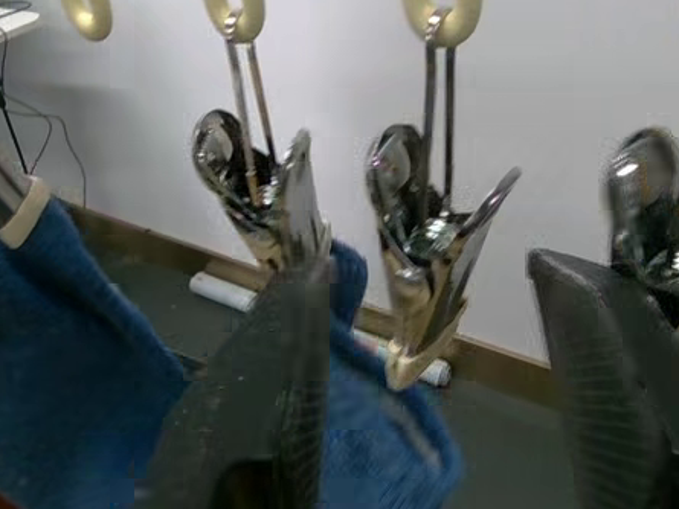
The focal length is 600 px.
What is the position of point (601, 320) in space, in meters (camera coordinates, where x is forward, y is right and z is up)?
(0.076, 0.034, -0.009)

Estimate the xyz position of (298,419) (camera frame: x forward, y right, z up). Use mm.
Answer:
(70, -5, -19)

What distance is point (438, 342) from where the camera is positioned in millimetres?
187

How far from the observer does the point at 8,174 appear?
17.8 cm

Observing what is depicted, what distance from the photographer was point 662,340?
7.2 cm

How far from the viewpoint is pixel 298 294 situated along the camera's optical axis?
0.09 m

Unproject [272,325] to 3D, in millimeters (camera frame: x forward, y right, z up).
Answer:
(80, -9, -9)

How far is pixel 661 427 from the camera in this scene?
0.06 meters

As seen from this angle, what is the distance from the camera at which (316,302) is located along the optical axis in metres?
0.09

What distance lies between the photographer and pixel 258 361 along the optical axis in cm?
7.4

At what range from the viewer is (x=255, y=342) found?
0.255 ft

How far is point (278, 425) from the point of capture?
66mm
